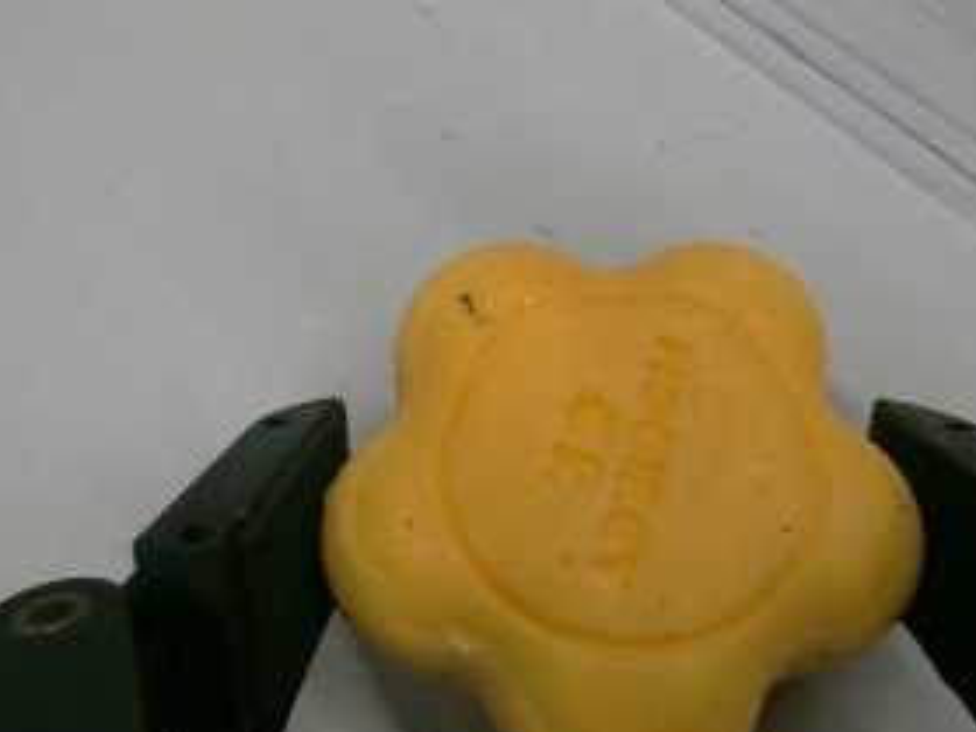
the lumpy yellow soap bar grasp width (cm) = 5.8
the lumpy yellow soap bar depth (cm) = 7.5
